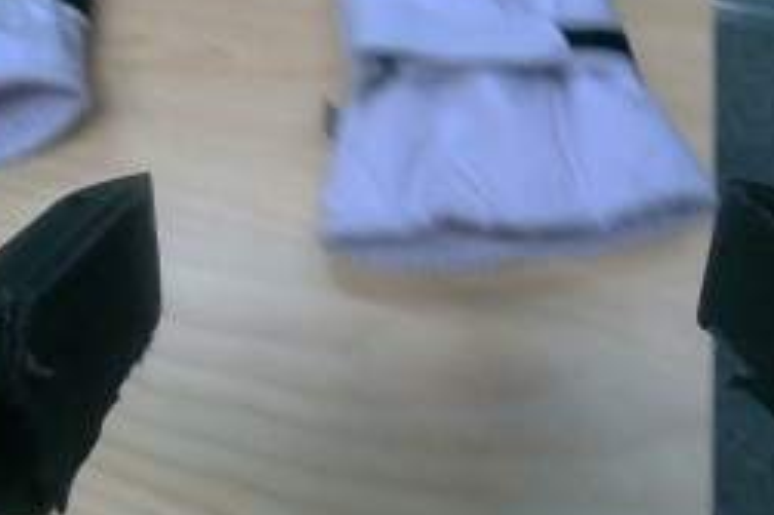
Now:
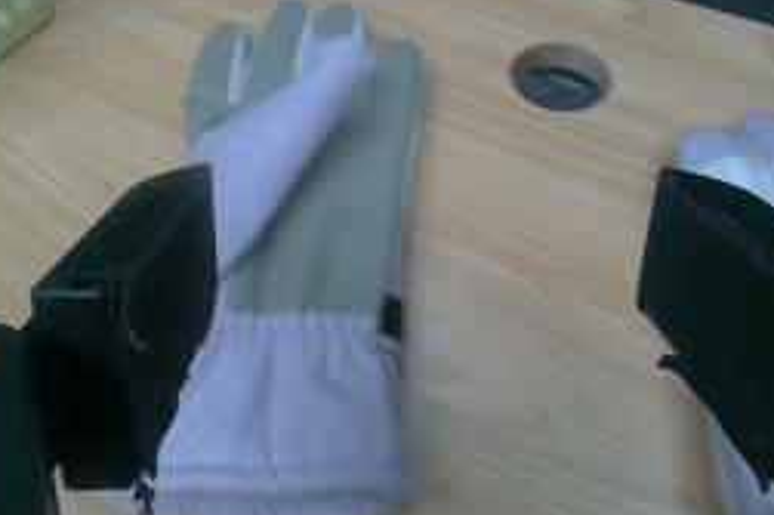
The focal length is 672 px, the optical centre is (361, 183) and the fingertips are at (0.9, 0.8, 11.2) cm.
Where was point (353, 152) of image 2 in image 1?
out of view
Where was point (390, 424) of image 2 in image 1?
[67, 51]
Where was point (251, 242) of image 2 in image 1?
out of view
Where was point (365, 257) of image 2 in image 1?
out of view
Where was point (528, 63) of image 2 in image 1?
out of view
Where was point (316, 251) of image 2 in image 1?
out of view
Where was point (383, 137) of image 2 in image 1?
out of view
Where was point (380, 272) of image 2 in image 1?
out of view
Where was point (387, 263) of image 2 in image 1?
out of view
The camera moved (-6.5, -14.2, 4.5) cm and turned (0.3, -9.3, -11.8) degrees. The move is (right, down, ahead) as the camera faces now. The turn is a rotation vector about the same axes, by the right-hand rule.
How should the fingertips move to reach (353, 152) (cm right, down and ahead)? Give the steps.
Same point in image 1: out of view, so can't triangulate
Depth ≈ 28.5 cm
Right of the camera = (x − centre x) × depth / focal length = (353 − 361) × 28.5 / 672 = -0.3 cm
Down from the camera = (y − centre y) × depth / focal length = (152 − 183) × 28.5 / 672 = -1.3 cm
Offset = (right, down, depth) − fingertips = (-0.3, -1.3, 28.5) − (0.9, 0.8, 11.2) = (-1.2, -2.1, 17.3) cm
Is that point where the fingertips would close? no
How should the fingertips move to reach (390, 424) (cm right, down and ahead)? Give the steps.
Same point in image 1: (67, 51)
Lens distortion: small
Corrected for the turn = (67, 51) rotated by (-0.3, 9.3, 11.8) degrees = (219, 18)
Shift in y = 18 − 424 = -406 px
Pixels from centre = 18 − 183 = -165 px
Depth = (focal length × move down − pixels from centre × move ahead) / shift = (672 × (-14.2) − (-165) × 4.5) / (-406) = (-9542.4 − (-742.5)) / (-406) = -8799.9 / (-406) = 21.7 cm
Right of the camera = (x − centre x) × depth / focal length = (390 − 361) × 21.7 / 672 = 0.9 cm
Down from the camera = (y − centre y) × depth / focal length = (424 − 183) × 21.7 / 672 = 7.8 cm
Offset = (right, down, depth) − fingertips = (0.9, 7.8, 21.7) − (0.9, 0.8, 11.2) = (0.0, 7.0, 10.5) cm
Is that point where the fingertips would close? no
